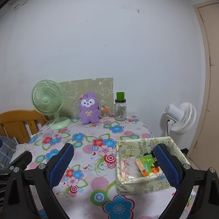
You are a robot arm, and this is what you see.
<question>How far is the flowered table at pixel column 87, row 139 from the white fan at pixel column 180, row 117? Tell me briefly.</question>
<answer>27 inches or so.</answer>
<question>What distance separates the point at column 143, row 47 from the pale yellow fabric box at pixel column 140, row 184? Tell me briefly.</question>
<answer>33 inches or so.</answer>
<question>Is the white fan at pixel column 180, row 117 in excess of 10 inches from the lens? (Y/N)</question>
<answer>Y</answer>
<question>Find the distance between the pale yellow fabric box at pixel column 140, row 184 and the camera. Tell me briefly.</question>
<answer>Approximately 7 inches.</answer>
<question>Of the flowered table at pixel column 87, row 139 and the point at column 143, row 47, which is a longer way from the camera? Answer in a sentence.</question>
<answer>The point at column 143, row 47 is the farther one.</answer>
